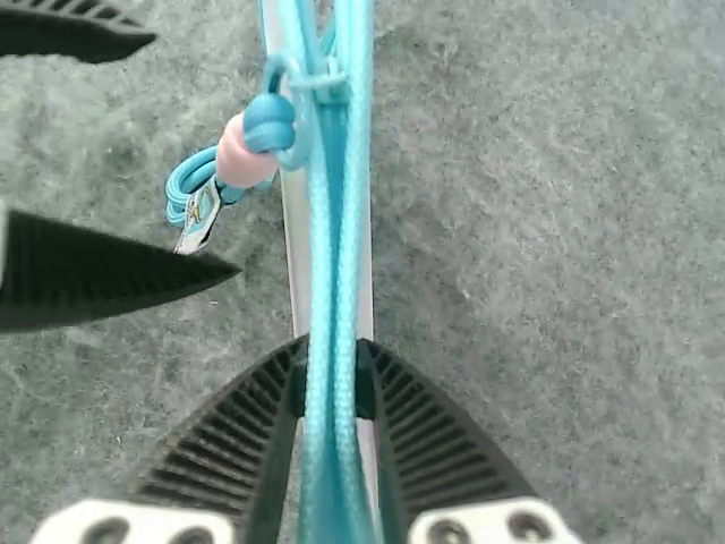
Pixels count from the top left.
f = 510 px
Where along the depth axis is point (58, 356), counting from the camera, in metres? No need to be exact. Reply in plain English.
The distance between the lens and point (58, 356) is 0.20 metres.

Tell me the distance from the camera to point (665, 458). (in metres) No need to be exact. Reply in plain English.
In this image, the depth of point (665, 458) is roughly 0.22 metres.

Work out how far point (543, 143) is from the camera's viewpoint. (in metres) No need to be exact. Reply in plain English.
From the lens, point (543, 143) is about 0.24 metres away.

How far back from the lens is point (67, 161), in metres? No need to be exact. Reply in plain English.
The distance between the camera and point (67, 161) comes out to 0.21 metres.

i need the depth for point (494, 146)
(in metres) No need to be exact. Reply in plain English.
Measured from the camera, point (494, 146) is 0.24 metres away.

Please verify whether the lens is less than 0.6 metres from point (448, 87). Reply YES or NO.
YES

